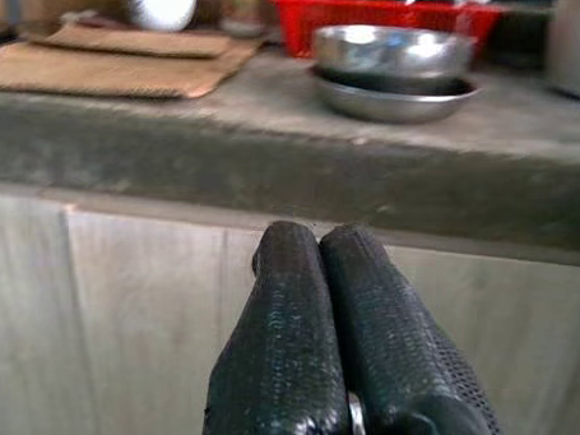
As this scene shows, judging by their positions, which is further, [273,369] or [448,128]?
[448,128]

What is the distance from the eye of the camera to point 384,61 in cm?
42.9

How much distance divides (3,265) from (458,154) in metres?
0.447

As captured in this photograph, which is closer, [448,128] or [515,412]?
[448,128]

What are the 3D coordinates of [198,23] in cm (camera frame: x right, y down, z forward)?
(-16.3, -34.5, 90.2)

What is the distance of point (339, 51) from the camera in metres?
0.446

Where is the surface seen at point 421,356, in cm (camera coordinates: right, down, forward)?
(1.6, 1.7, 6.3)

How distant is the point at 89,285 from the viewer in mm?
504

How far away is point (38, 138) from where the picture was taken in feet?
1.447

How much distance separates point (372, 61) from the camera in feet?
1.419

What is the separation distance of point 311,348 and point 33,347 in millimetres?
590

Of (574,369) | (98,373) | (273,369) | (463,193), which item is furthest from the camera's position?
(98,373)

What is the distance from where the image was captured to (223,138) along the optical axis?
417mm

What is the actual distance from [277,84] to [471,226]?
0.258 m

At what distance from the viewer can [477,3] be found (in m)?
0.719

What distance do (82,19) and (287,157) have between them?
63.0cm

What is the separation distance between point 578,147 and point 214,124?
0.974 feet

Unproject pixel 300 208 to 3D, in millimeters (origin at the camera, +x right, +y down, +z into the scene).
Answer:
(8, -8, 438)

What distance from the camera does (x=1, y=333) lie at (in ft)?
1.842

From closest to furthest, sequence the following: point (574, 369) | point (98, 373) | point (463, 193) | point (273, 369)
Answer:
point (273, 369)
point (463, 193)
point (574, 369)
point (98, 373)

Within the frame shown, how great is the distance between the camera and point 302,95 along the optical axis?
1.714 ft

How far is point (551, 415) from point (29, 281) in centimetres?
52.7

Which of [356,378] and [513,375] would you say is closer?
[356,378]
